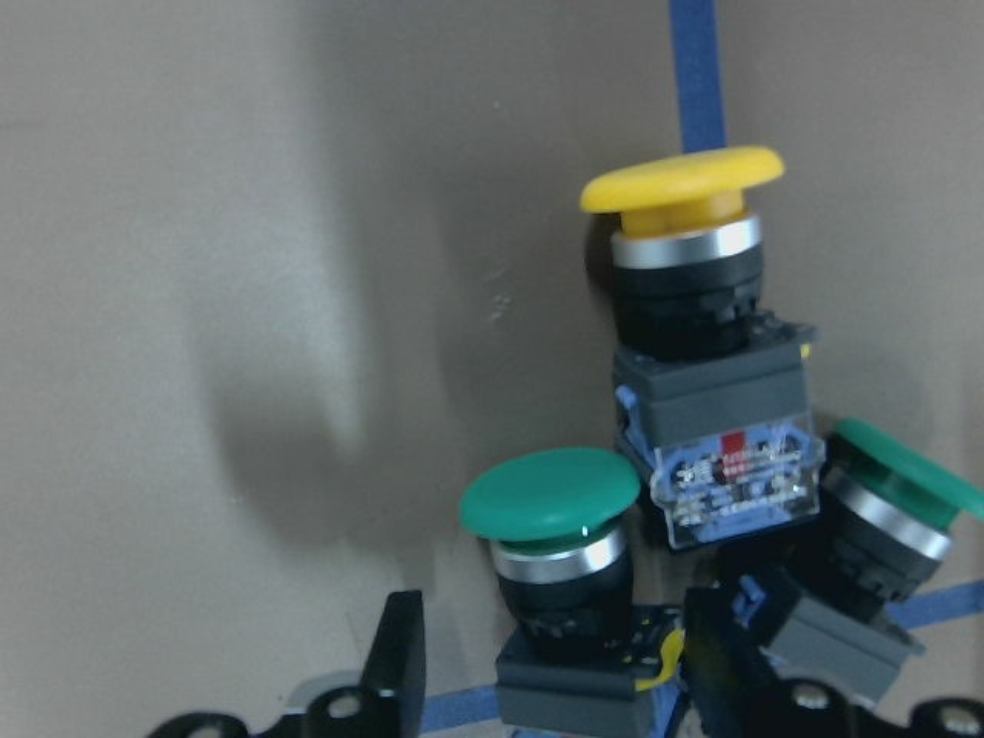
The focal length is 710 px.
Estimate the straight-line distance from the gripper tips to the green-capped button located at (558, 492). (Unit: inches)
1.4 in
